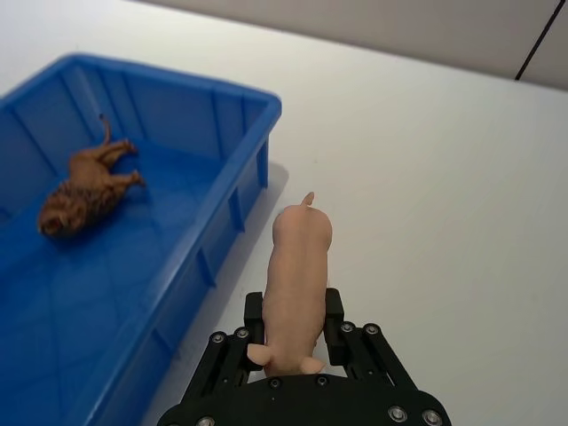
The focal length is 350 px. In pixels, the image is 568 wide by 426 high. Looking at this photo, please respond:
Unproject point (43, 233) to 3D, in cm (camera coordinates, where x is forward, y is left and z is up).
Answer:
(22.0, 15.4, -1.3)

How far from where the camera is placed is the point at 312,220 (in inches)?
6.67

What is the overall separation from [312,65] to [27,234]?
1.079ft

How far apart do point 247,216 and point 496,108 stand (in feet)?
0.959

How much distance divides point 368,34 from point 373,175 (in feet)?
0.868

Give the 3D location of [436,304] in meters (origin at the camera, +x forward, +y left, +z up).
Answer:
(0.220, -0.095, -0.058)

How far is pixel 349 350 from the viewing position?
138 mm

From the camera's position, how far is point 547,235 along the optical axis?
25.8cm

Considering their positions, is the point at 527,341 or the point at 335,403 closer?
the point at 335,403

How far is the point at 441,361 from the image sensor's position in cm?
19.8

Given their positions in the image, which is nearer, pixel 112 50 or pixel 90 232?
pixel 90 232

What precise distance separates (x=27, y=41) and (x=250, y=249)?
0.422 m

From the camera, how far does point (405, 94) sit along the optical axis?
0.374 metres

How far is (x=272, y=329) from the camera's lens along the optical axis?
146mm

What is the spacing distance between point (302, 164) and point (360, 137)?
2.70 inches

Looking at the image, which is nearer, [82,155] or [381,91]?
[82,155]

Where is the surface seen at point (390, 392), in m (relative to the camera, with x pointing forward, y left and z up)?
(0.104, -0.032, -0.054)

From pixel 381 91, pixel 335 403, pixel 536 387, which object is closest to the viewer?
pixel 335 403

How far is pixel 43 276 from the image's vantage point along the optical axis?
222 millimetres

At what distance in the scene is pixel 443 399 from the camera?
0.185 m

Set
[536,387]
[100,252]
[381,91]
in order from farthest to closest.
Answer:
[381,91] → [100,252] → [536,387]

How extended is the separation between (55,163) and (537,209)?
38.0 cm

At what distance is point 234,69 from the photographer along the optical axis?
397mm
